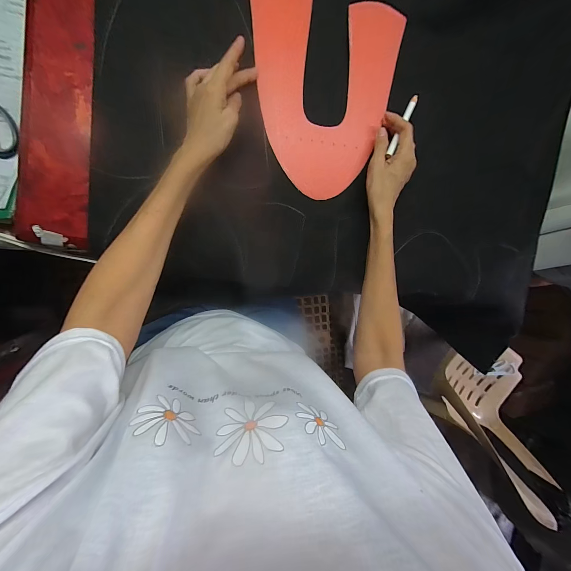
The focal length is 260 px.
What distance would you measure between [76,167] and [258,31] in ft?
1.007

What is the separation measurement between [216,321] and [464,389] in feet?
3.733

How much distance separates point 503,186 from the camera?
451mm

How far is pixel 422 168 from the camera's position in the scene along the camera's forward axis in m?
0.509

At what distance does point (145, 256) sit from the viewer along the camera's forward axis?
29.4 centimetres

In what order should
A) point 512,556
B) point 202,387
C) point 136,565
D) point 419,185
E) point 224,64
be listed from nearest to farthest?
point 136,565, point 512,556, point 202,387, point 224,64, point 419,185

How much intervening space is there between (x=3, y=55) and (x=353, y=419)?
63.0 cm

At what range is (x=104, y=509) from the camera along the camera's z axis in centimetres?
14.3

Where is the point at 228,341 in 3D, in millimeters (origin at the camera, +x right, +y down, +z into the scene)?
(-93, 92, 429)

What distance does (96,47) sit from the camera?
13.10 inches

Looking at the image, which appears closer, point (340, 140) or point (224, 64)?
point (224, 64)

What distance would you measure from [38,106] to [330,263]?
43.7 cm

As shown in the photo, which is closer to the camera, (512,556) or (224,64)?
(512,556)

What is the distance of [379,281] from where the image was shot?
38.0 cm

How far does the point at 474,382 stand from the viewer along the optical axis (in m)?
1.100

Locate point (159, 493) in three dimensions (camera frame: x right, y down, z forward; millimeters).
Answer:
(-77, 127, 160)

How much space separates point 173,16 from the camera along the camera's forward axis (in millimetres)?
353

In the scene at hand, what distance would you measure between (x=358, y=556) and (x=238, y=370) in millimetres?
213

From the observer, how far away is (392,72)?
39.9 centimetres

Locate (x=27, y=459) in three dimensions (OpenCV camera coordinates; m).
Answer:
(-0.150, 0.101, 0.153)

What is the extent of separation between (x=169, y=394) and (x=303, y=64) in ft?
1.505

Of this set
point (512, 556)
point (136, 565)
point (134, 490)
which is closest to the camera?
point (136, 565)

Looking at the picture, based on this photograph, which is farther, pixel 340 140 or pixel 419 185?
pixel 419 185
